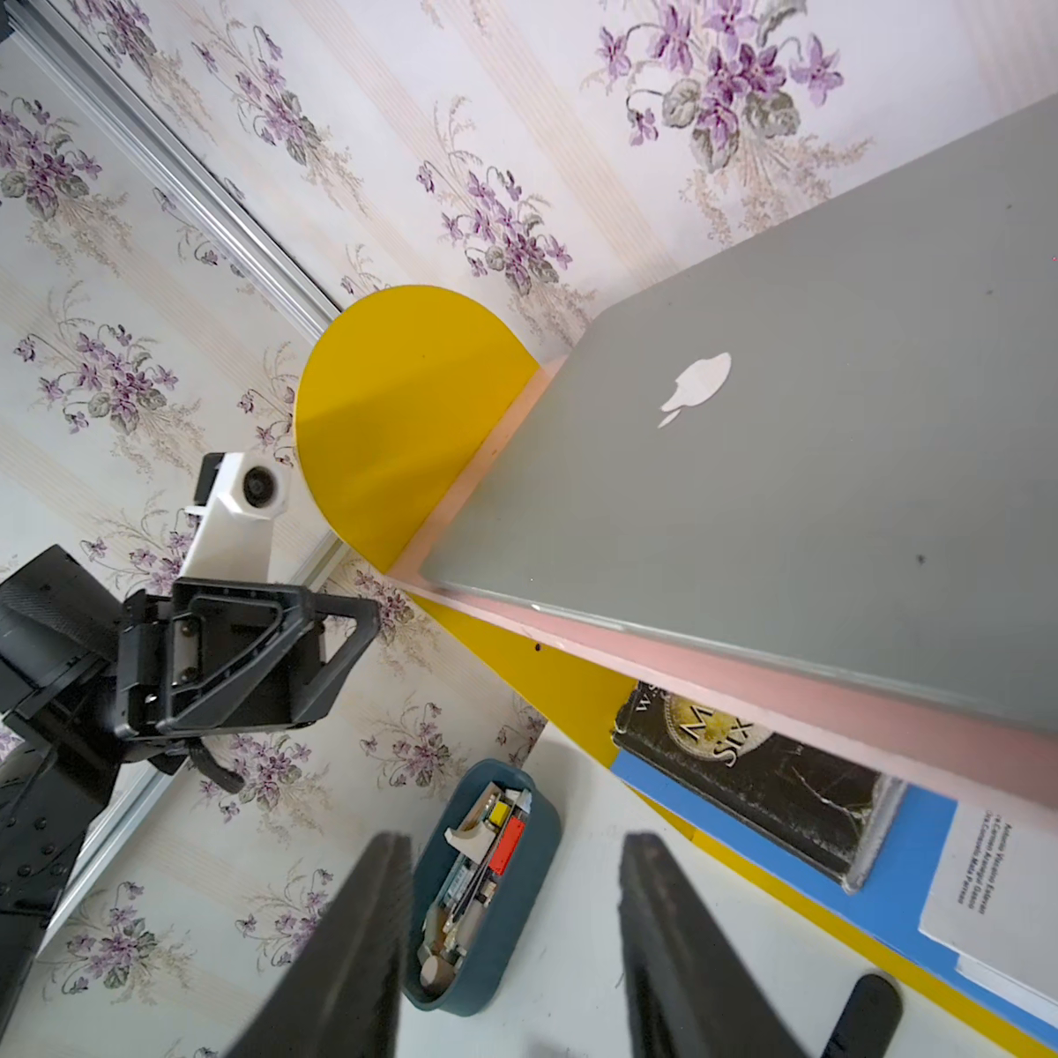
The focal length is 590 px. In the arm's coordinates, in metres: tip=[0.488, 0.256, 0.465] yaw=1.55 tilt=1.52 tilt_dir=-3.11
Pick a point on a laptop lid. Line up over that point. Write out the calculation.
Laptop lid: at (933, 505)
Going straight down, the gripper lands at: (675, 985)
Gap right in the picture ≈ 0.091 m
Gap up in the picture ≈ 0.064 m
Picture right, in the arm's axes = (cos(yaw), sin(yaw)) = (cos(1.55), sin(1.55)) = (0.021, 1.000)
Picture up, in the arm's axes = (-sin(yaw), cos(yaw)) = (-1.000, 0.021)
Move = gap right × picture right + gap up × picture up = 0.091 × (0.021, 1.000) + 0.064 × (-1.000, 0.021) = (-0.062, 0.092) m
Target = tip + move = (0.488, 0.256) + (-0.062, 0.092) = (0.426, 0.348) m
Distance to move = √((-0.062)² + 0.092²) = 0.111 m
Already lined up (within 0.02 m)? 0.111 ≥ 0.02, so no
